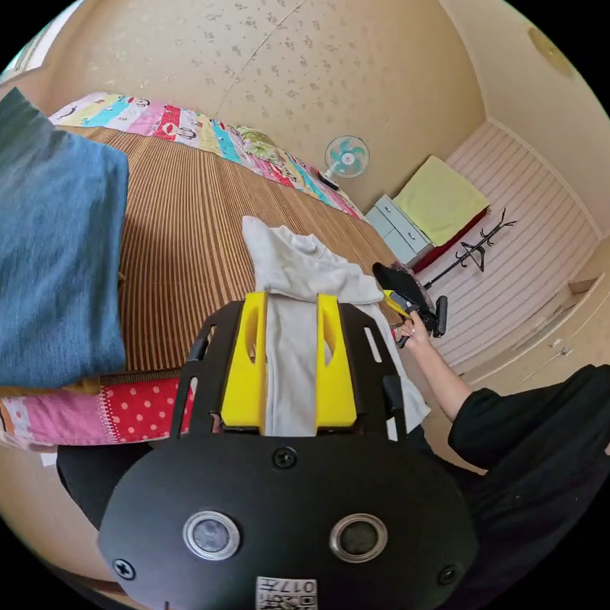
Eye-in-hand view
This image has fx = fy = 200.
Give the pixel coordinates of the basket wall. I can't see the basket wall here.
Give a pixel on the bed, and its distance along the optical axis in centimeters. (183,233), 38 centimeters
